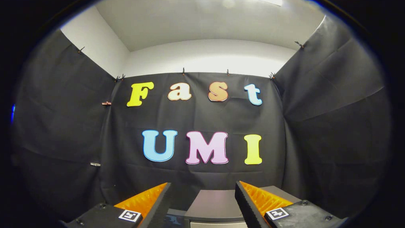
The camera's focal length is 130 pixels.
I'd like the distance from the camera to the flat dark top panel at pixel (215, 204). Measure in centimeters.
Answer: around 36.9 centimeters
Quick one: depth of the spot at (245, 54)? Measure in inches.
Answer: around 72.0 inches
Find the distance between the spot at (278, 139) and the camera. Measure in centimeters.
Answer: around 104.5 centimeters
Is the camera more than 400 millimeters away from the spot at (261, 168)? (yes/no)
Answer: yes
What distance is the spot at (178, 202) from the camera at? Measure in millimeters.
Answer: around 817 millimeters
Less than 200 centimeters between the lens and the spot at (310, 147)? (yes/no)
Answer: yes
